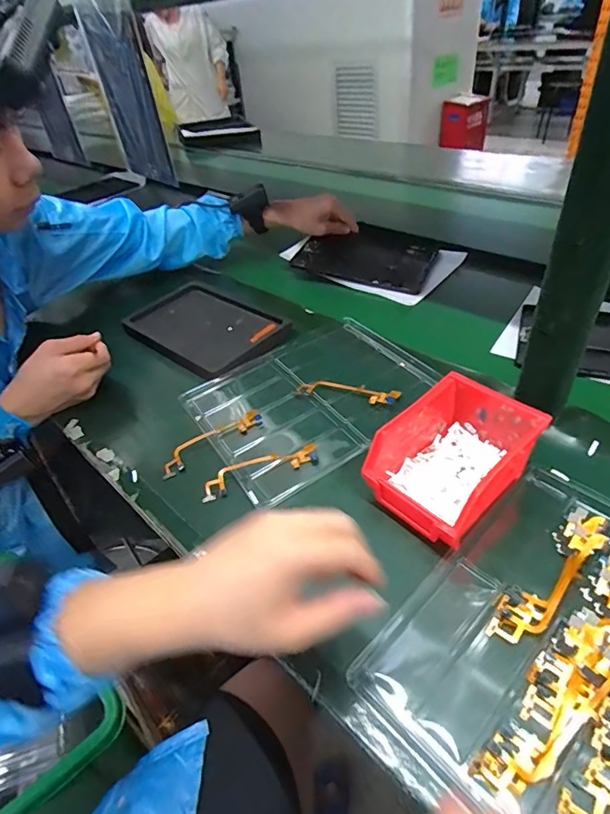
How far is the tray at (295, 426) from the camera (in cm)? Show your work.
Edge pixels: (240, 489), (434, 370)
Actual span ≈ 28.1 cm
Apparent span = √((434 − 240)² + (489 − 370)²) = 228 px
Focal length ≈ 460 px
Depth = focal length × actual span / apparent span = 460 × 28.1 / 228 = 56.7 cm
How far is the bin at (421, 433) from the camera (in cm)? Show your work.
Edge pixels: (514, 399), (403, 523)
Actual span ≈ 15.5 cm
Apparent span = √((514 − 403)² + (523 − 399)²) = 166 px
Depth = focal length × actual span / apparent span = 460 × 15.5 / 166 = 43.0 cm
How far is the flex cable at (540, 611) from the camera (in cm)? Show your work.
Edge pixels: (604, 516), (501, 639)
Actual span ≈ 12.8 cm
Apparent span = √((604 − 501)² + (639 − 516)²) = 160 px
Depth = focal length × actual span / apparent span = 460 × 12.8 / 160 = 36.8 cm
